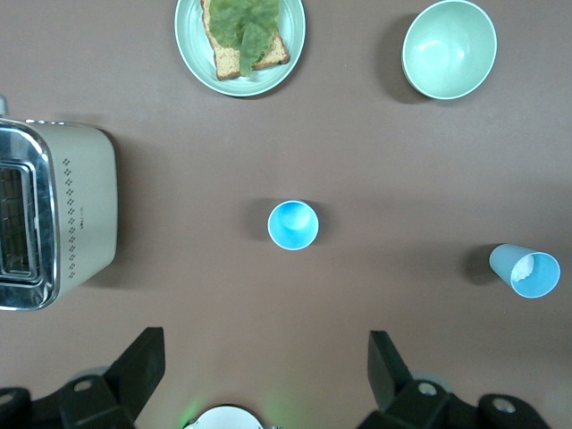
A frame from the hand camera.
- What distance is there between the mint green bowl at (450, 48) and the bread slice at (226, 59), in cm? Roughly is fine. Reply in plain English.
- Straight-line distance, the mint green bowl at (450, 48) to the bread slice at (226, 59): 35 cm.
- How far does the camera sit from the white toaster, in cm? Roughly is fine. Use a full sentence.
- The estimated depth of the white toaster from the camera is 44 cm.
